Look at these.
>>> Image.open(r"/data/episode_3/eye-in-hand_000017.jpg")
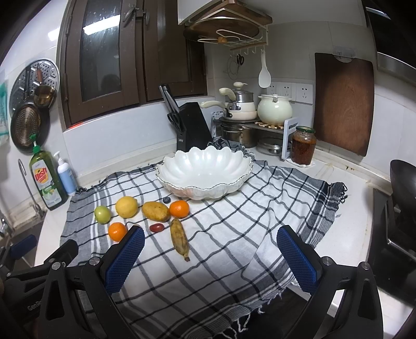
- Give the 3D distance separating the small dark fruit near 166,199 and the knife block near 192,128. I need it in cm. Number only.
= 37.5
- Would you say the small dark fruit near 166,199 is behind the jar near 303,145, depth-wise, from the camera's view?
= No.
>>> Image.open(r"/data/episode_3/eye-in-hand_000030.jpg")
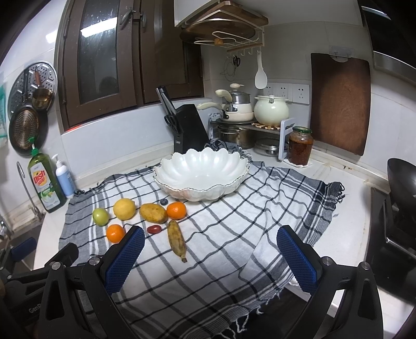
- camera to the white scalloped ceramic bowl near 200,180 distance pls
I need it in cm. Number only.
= 52.9
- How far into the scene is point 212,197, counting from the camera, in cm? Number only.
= 38.8
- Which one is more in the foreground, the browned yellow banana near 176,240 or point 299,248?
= point 299,248
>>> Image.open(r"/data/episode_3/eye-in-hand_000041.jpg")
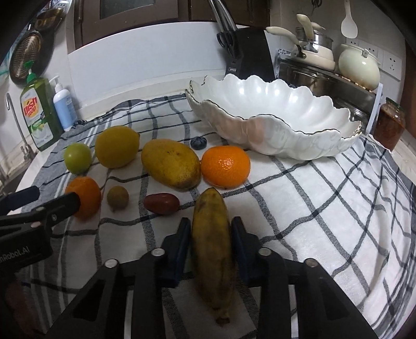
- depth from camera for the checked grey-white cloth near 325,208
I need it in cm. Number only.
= 13.6
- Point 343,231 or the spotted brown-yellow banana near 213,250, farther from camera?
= point 343,231
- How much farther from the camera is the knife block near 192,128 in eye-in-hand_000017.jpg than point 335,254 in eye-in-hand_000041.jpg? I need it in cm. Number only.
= 57.0
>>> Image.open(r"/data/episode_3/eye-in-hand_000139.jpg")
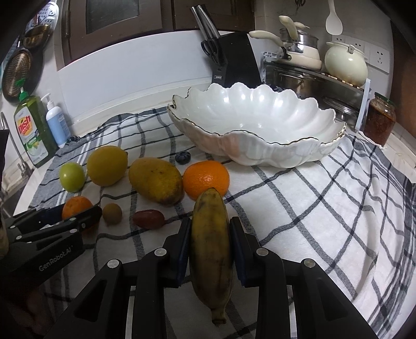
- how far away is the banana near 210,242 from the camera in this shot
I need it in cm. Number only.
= 9.4
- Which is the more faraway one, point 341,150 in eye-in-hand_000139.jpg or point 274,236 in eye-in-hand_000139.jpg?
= point 341,150 in eye-in-hand_000139.jpg
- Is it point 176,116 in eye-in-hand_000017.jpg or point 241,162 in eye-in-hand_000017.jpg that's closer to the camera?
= point 241,162 in eye-in-hand_000017.jpg
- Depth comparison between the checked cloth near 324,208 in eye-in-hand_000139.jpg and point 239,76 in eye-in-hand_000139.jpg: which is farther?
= point 239,76 in eye-in-hand_000139.jpg
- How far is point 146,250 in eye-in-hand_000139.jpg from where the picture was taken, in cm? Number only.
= 13.1
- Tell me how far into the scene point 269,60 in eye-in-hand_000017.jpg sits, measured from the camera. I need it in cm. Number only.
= 60.3
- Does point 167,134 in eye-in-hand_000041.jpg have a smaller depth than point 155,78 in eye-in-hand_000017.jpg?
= Yes.
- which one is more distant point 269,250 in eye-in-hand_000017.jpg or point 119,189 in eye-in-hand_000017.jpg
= point 119,189 in eye-in-hand_000017.jpg
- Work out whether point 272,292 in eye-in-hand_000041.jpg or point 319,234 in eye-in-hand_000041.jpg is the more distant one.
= point 319,234 in eye-in-hand_000041.jpg
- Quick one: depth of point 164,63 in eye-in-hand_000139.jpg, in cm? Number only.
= 40.0
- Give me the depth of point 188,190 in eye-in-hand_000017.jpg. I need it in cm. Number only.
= 35.9
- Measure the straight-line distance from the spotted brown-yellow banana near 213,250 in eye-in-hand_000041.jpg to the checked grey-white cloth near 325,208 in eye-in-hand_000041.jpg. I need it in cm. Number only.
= 12.8
